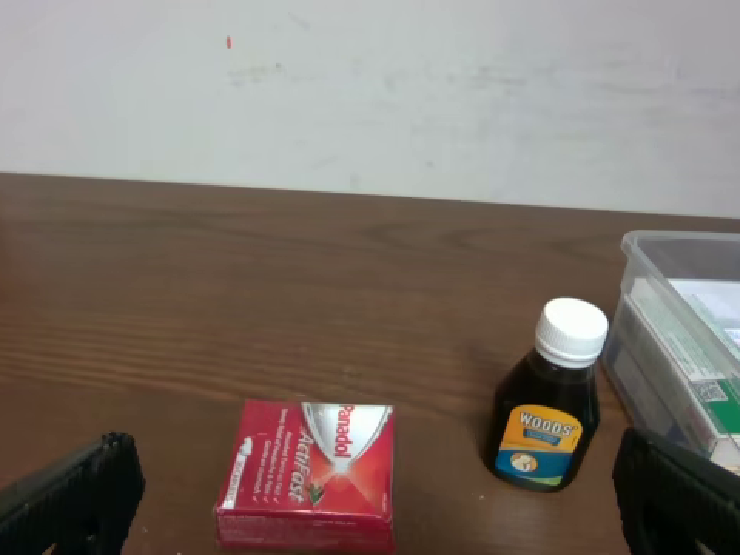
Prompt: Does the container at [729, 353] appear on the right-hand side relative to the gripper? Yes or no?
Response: Yes.

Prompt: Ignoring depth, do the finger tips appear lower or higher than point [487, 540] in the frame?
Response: Higher.

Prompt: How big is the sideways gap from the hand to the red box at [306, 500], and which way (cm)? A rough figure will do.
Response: Left 3 centimeters.

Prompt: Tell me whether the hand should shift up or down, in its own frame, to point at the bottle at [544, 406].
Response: Down.

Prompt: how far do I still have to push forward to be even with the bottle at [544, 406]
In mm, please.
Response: 123 millimeters.

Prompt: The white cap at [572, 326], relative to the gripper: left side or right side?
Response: Right.

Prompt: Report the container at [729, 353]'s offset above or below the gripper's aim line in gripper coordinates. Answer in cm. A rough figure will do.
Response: Down 7 centimeters.

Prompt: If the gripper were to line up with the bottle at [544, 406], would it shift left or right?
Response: Right.

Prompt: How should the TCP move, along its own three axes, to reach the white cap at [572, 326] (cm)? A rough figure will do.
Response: Right 10 centimeters, down 5 centimeters, forward 13 centimeters.

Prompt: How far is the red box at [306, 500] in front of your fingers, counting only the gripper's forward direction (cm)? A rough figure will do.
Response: 10 centimeters.

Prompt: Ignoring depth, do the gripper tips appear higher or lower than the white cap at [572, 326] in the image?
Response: Lower.

